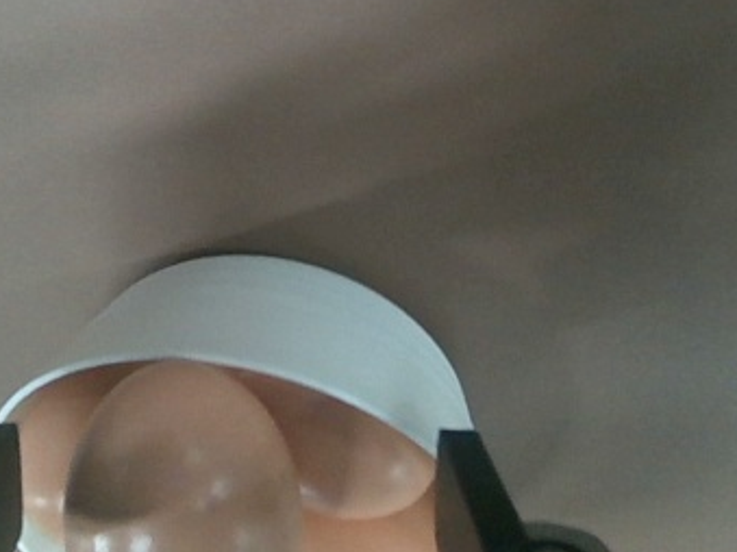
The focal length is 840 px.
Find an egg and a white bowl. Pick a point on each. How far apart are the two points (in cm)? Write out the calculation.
Egg: pixel (185, 511), depth ≈ 13.6 cm
White bowl: pixel (292, 320), depth ≈ 16.8 cm
Gap across the image ≈ 3.0 cm
Depth gap = 16.8 − 13.6 = 3.2 cm
Total distance = √(gap across the image² + depth gap²) = √(3.0² + 3.2²) = 4.4 cm
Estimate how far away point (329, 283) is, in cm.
18.7
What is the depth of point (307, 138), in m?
0.179
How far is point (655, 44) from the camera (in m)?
0.153
